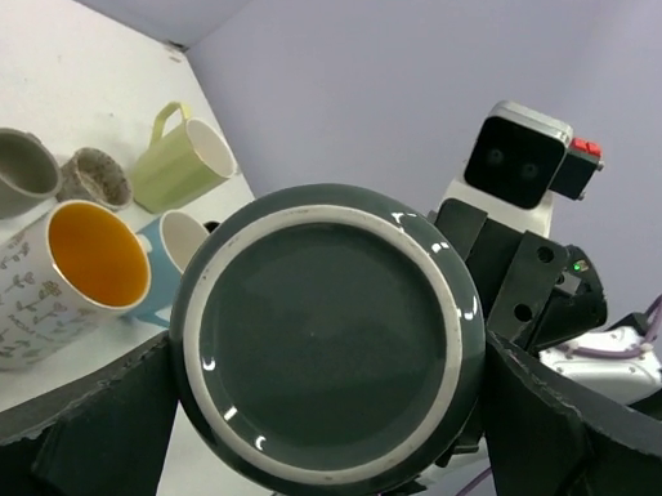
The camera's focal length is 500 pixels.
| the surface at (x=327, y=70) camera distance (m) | 0.917 |
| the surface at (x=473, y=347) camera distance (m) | 0.127 |
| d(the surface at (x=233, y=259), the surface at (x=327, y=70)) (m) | 0.851 |
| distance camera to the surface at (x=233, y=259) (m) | 0.129 |
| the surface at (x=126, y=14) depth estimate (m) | 0.845 |
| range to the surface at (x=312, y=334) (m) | 0.129 |
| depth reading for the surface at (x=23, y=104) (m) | 0.539 |
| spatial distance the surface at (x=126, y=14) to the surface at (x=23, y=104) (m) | 0.384 |
